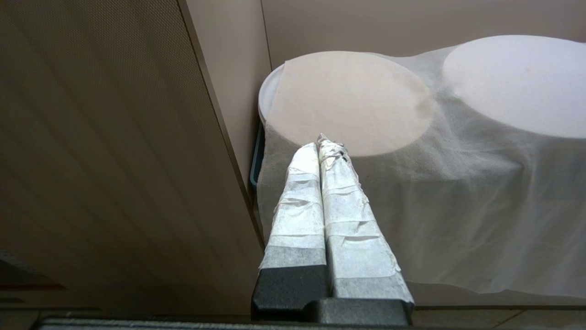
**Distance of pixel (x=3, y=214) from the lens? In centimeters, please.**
about 38.5 centimeters

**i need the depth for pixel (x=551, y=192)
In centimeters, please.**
about 35.4 centimeters

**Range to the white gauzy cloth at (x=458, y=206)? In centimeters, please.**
about 36.9 centimeters

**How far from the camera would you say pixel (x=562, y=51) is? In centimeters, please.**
about 44.6 centimeters

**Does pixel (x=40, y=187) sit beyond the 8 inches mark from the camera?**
yes

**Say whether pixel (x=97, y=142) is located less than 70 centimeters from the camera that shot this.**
yes

